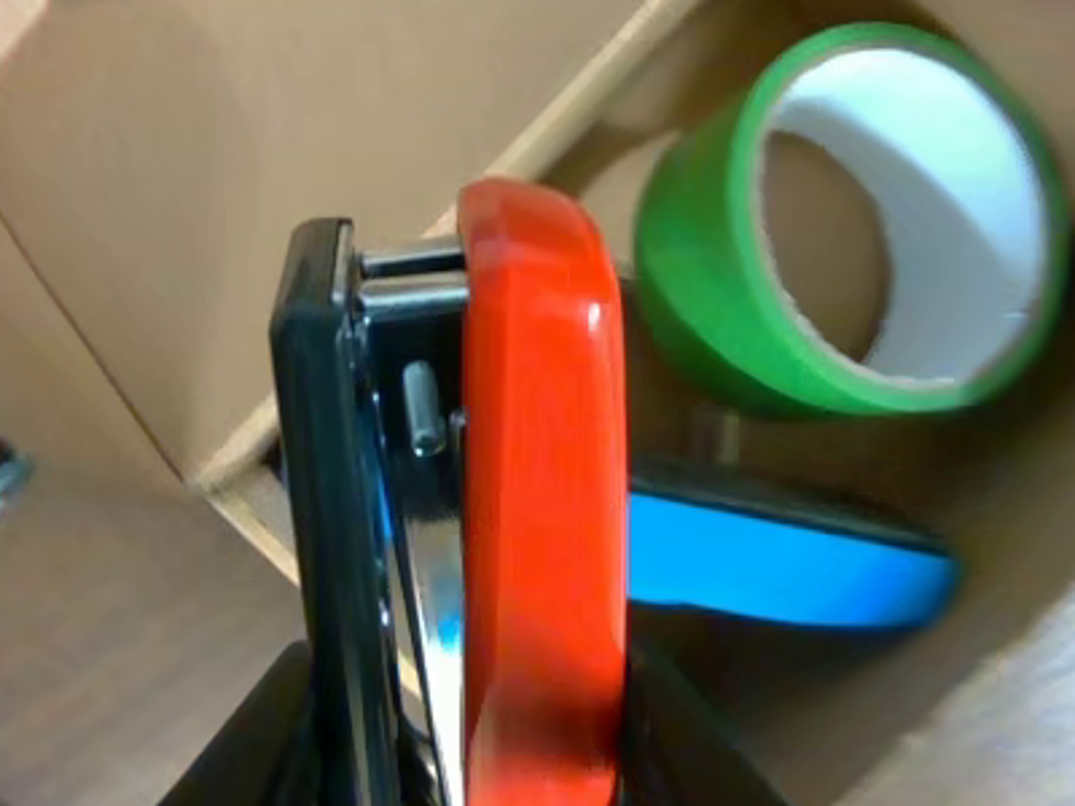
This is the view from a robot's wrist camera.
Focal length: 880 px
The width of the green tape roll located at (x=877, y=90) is 4.0 inches.
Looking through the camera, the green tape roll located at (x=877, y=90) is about 8.4 inches away.
